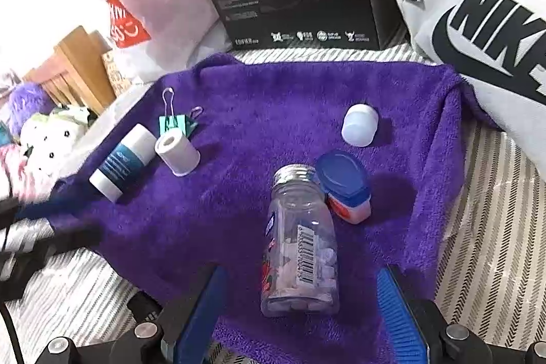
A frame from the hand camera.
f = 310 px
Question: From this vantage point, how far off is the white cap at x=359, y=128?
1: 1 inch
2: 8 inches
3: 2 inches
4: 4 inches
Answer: 2

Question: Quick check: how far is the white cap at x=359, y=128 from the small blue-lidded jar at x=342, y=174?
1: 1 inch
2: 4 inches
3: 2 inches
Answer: 3

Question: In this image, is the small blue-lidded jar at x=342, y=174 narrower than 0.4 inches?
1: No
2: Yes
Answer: 1

